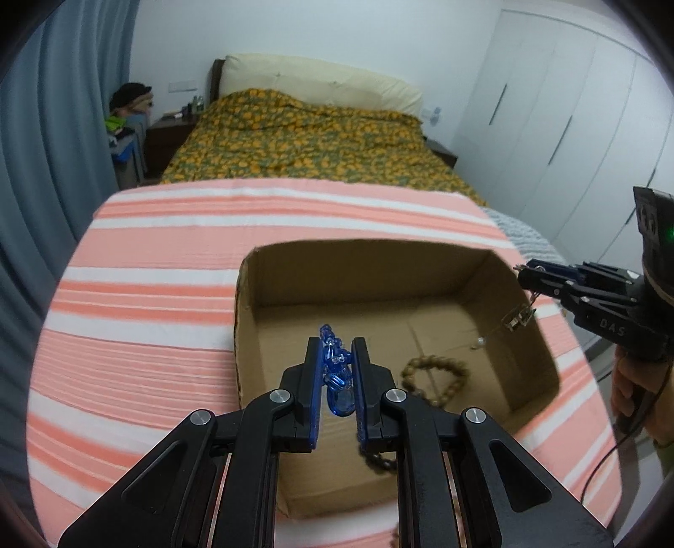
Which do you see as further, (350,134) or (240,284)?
(350,134)

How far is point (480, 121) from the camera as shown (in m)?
1.919

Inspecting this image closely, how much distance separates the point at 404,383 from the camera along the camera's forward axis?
0.235m

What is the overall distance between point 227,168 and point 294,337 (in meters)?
1.035

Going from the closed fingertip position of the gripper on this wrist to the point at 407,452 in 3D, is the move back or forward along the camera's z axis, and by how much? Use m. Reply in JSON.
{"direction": "back", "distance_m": 0.074}

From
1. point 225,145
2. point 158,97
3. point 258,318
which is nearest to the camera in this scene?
point 258,318

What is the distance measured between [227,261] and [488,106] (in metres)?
2.726

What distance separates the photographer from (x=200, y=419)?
6.5 cm

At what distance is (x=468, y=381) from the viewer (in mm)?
249

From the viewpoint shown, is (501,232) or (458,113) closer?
(501,232)

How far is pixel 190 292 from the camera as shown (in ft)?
0.845

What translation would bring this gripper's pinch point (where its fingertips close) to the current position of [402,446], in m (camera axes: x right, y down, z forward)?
(0.021, 0.016, -0.065)

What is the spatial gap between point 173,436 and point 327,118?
196.7 centimetres

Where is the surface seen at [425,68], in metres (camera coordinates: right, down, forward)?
(0.818, -1.900, 1.671)

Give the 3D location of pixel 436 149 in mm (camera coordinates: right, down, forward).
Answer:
(965, -1228, 2114)

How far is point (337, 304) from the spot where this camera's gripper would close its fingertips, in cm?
15.3

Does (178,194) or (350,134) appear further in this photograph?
(350,134)

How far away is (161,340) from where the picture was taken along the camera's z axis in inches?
8.34

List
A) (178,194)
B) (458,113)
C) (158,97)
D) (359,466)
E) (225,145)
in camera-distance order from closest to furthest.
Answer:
(359,466), (178,194), (225,145), (158,97), (458,113)

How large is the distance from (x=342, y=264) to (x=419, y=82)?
2475mm

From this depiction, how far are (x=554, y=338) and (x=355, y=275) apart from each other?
40.4 cm

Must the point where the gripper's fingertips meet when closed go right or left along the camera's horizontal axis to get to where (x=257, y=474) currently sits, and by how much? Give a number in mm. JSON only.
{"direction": "left", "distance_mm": 19}

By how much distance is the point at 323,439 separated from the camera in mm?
185

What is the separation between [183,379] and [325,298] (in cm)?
16.5

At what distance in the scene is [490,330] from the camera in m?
0.288

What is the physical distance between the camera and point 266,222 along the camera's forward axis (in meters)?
0.363

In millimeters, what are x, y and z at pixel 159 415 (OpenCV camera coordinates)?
(-154, 119, 165)
